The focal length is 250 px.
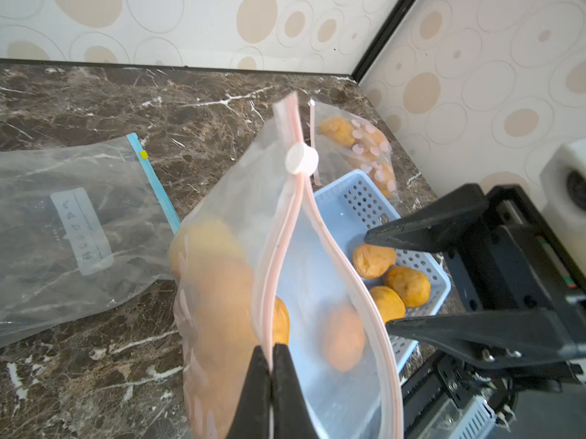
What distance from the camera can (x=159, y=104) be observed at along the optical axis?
1.515ft

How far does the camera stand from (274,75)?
66.8 centimetres

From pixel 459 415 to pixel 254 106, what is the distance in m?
0.684

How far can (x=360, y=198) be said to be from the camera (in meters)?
0.511

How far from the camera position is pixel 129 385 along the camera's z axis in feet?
0.884

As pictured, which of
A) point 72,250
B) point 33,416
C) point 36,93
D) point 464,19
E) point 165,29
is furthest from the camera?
point 464,19

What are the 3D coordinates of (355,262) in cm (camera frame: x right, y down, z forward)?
(11.2, 7.3, 46.2)

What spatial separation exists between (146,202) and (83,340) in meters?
0.184

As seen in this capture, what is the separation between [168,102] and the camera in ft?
1.551

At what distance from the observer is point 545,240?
0.172 meters

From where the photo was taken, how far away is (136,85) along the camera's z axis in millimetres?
457

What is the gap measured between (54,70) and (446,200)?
2.026 feet

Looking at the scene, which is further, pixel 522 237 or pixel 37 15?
pixel 37 15

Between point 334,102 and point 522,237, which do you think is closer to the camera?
point 522,237

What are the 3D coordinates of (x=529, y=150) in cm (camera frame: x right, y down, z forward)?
(54.4, -15.0, 62.5)

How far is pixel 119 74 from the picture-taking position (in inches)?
17.73

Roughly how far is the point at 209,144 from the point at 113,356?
0.355 meters
